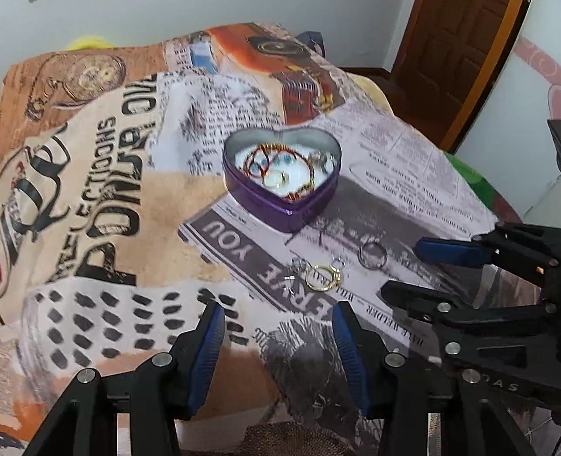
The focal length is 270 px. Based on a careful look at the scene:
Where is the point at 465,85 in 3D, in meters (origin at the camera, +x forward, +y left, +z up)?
(1.255, -1.203, 0.948)

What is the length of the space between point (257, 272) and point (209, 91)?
22.2 cm

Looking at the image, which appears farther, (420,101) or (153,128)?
(420,101)

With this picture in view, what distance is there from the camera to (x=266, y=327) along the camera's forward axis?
14.8 centimetres

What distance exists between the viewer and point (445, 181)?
0.852 feet

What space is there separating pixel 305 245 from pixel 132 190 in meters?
0.138

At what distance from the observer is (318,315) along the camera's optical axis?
158 millimetres

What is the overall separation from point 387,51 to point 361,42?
12.68 inches

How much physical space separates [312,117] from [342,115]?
3.8 cm

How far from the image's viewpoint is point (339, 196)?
22.9cm

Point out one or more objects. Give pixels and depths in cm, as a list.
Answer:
- blanket [112,168]: 18.8 cm

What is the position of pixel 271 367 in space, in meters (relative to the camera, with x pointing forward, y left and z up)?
(0.124, 0.005, -0.071)

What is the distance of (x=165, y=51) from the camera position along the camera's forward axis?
1.728ft

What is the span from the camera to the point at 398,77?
1733mm

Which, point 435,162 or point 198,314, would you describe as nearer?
point 198,314

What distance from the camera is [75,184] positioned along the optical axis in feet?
0.615

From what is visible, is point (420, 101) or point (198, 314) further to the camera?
point (420, 101)

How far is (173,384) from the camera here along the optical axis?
0.218 ft
